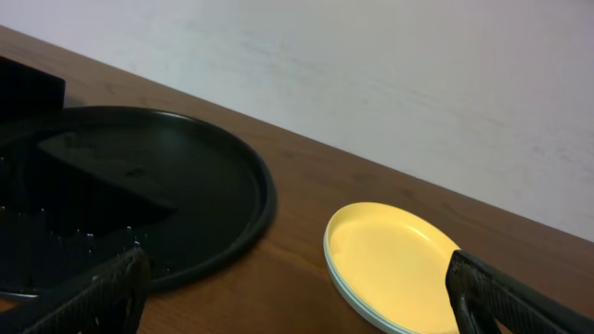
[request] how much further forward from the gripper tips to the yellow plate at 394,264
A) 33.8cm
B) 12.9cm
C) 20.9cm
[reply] C) 20.9cm
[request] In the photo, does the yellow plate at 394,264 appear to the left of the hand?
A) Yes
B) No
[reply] B) No
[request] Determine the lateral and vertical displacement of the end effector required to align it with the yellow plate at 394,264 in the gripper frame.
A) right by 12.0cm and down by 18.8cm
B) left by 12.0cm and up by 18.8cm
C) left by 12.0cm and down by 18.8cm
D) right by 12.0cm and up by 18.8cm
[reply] A) right by 12.0cm and down by 18.8cm
